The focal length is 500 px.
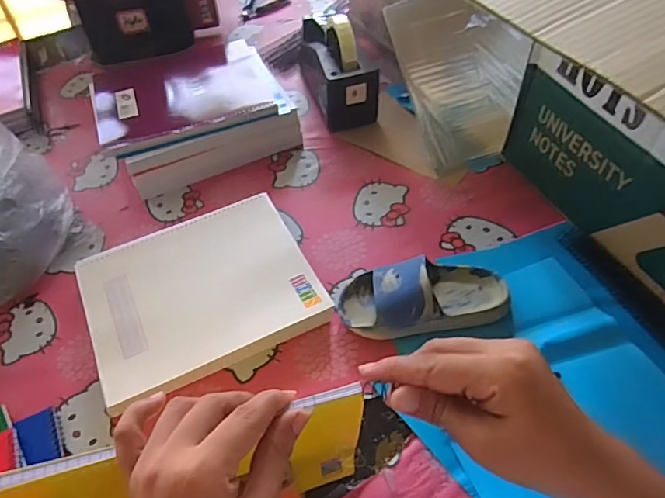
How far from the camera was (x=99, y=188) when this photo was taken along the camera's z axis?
717mm

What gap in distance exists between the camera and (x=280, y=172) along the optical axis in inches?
28.49

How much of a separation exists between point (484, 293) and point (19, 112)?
2.440 feet

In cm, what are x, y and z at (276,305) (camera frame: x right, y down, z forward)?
(-6.2, 6.2, 55.1)

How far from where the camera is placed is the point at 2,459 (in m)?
0.448

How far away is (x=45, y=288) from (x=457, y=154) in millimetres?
574

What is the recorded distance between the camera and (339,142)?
0.761m

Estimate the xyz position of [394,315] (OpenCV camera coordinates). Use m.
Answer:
(0.062, 0.068, 0.524)

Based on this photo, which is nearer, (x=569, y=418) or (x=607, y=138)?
(x=569, y=418)

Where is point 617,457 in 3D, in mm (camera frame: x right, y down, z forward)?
(141, 104, 265)

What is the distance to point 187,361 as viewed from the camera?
51.7 centimetres

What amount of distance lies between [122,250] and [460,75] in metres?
0.514

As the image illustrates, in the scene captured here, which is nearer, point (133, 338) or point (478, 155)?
point (133, 338)

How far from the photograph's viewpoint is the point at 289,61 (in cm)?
89.5

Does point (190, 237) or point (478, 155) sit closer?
point (190, 237)

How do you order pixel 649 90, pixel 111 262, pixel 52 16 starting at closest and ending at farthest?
pixel 649 90, pixel 111 262, pixel 52 16

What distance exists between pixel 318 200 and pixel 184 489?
49.3 cm

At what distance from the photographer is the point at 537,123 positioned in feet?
2.075

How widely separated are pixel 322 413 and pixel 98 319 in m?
0.266

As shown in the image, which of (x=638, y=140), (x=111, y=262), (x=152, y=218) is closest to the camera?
(x=638, y=140)

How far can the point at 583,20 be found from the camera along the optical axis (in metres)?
0.404

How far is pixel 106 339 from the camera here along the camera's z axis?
52.3 cm

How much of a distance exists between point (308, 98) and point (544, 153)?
0.385 meters
